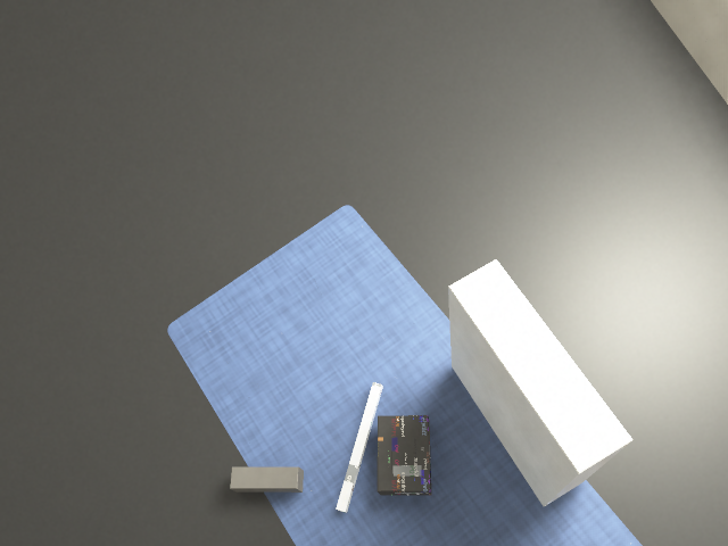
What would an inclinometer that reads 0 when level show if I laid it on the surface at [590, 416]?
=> about 0°
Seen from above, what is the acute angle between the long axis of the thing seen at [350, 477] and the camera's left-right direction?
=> about 73°
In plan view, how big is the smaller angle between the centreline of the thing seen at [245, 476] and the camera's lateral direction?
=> about 1°
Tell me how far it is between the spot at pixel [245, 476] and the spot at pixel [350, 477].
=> about 4 inches
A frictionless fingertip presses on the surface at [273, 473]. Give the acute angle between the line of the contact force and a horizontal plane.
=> about 89°
